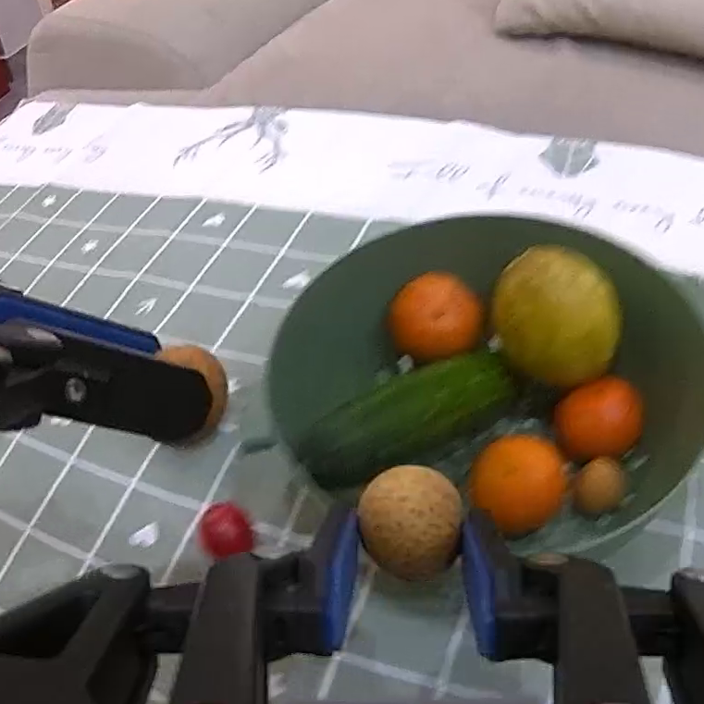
After rotating this photo by 180 degrees, is the cucumber to the left or right of the large yellow-green fruit at <557, 312>?
right
If the cucumber were nudged slightly to the right from the camera's view, would the cucumber and the large yellow-green fruit at <557, 312> end up further apart or closer together?
closer together
Sweeping your gaze up the frame from its lower edge, which would you notice first, the large yellow-green fruit at <557, 312> or the red fruit at <228, 533>?
the red fruit
With image rows numbered from the top starting at zero, is the row number of the red fruit at <228, 533> smaller than that of the cucumber?
no
Gust hitting the red fruit at <228, 533> on its outward-facing side: would it move right or left in the photo?
right
